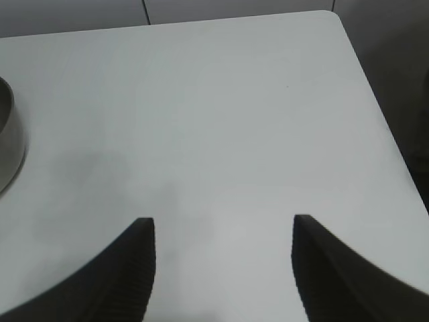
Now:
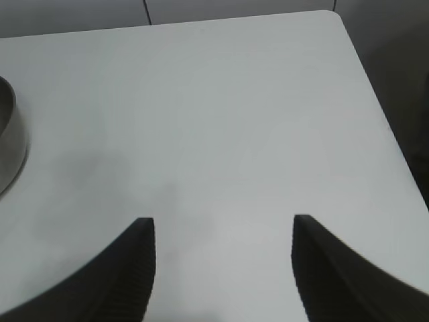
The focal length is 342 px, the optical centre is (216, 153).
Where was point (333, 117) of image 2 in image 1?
[332, 118]
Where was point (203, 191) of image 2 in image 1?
[202, 191]
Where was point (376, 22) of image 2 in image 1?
[375, 23]
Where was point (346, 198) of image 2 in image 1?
[345, 199]
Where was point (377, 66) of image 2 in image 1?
[375, 67]
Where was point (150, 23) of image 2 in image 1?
[149, 22]
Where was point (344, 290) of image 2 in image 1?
on the gripper
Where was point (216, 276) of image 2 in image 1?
[215, 277]
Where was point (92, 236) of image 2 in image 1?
[91, 236]
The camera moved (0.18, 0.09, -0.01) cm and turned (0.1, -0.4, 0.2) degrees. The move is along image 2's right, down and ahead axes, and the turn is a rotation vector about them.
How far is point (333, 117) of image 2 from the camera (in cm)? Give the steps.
In image 1: (332, 118)
Lens distortion: small
Corrected for the turn = (332, 118) rotated by (-0.1, 0.4, -0.2) degrees = (335, 118)
Disparity in x = 335 - 333 = 2 px, too small to triangulate
Depth ≈ 42.6 cm
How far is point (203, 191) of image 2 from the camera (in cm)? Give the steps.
In image 1: (202, 191)
Lens distortion: small
Corrected for the turn = (202, 191) rotated by (-0.1, 0.4, -0.2) degrees = (205, 192)
Disparity in x = 205 - 203 = 2 px, too small to triangulate
Depth ≈ 36.8 cm
